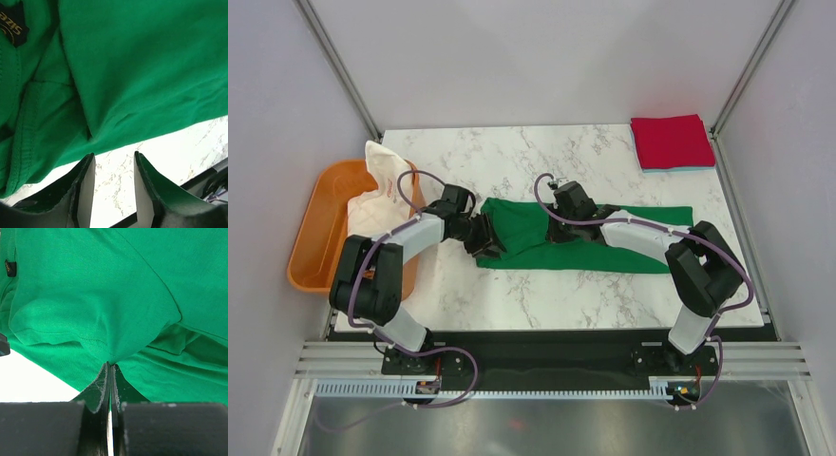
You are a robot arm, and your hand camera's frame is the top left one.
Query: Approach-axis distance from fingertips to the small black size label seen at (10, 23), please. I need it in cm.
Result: 1.8 centimetres
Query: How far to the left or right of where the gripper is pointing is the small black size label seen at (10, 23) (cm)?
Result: left: 4.4 centimetres
